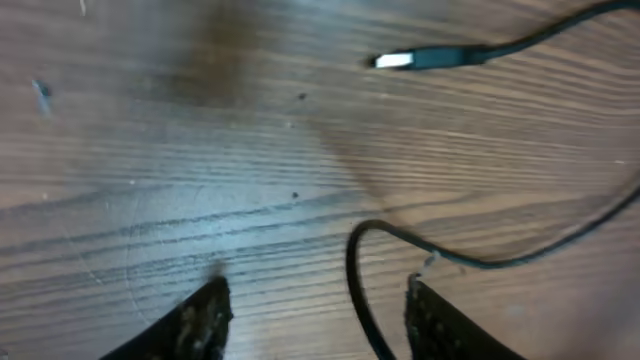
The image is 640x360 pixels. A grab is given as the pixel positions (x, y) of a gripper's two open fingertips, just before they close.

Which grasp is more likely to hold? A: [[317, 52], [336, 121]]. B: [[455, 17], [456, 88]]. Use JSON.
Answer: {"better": "B", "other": "misses"}

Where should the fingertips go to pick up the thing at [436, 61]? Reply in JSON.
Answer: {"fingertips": [[437, 91], [446, 17]]}

